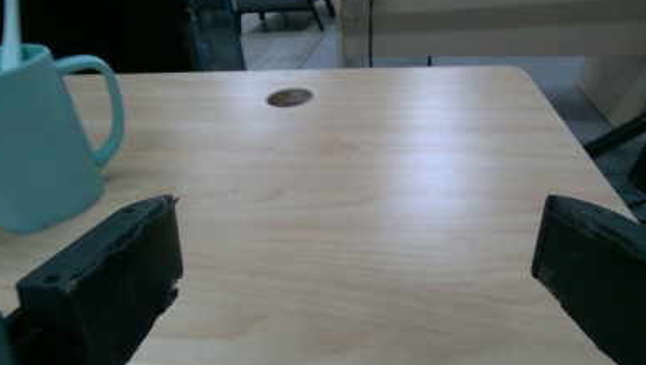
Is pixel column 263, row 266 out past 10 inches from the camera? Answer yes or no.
No
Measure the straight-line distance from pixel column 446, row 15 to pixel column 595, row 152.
Roughly 27.0 inches
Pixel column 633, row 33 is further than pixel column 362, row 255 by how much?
Roughly 39.0 inches
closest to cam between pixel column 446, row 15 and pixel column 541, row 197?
Pixel column 541, row 197
